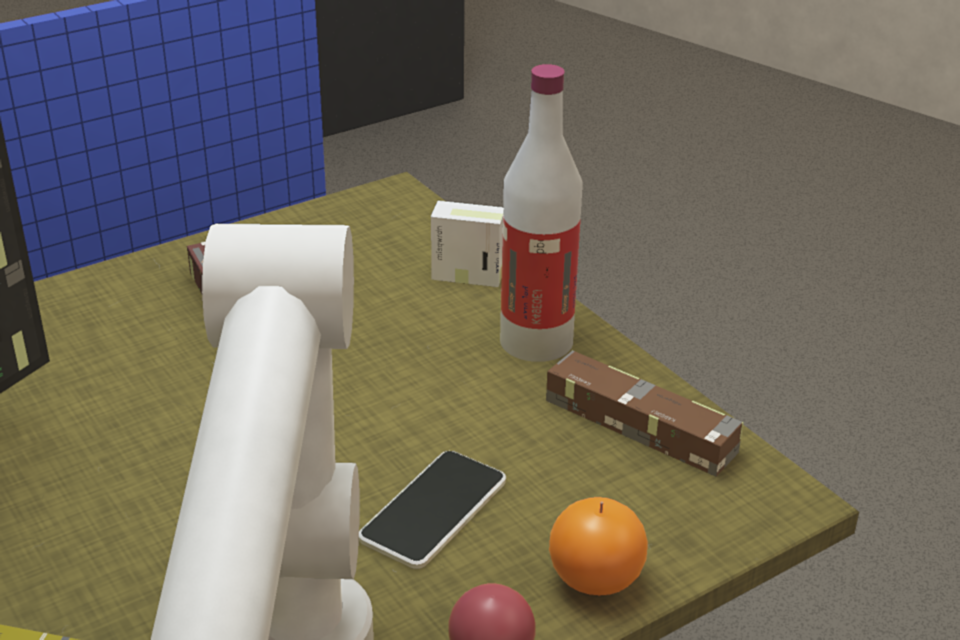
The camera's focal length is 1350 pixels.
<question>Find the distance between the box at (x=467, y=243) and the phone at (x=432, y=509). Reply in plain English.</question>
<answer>Estimated: 0.38 m.</answer>
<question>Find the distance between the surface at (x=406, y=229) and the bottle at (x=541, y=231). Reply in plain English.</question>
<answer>Estimated: 0.34 m.</answer>
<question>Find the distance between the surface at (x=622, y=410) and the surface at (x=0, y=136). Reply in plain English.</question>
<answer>Estimated: 0.60 m.</answer>
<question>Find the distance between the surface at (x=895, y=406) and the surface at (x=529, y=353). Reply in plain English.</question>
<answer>Estimated: 1.19 m.</answer>
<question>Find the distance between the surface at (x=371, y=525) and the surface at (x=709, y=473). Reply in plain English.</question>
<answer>Estimated: 0.31 m.</answer>
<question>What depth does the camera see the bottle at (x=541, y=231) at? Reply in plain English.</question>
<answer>Somewhere near 1.29 m.</answer>
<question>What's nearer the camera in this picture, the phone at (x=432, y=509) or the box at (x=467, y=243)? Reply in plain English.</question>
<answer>the phone</answer>
